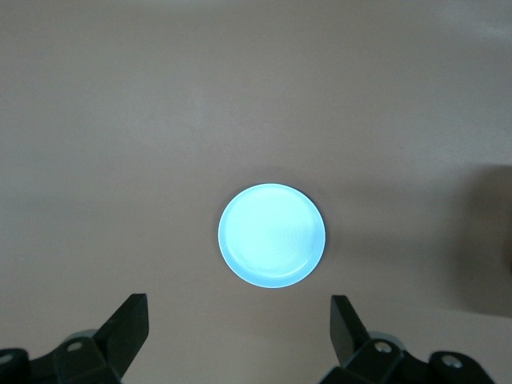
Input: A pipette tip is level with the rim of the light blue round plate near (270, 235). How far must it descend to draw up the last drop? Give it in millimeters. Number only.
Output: 11
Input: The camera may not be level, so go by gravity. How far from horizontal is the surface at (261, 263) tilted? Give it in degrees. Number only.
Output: 2
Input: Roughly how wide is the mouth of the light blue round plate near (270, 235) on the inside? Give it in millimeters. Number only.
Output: 173
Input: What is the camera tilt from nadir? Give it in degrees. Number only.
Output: 9
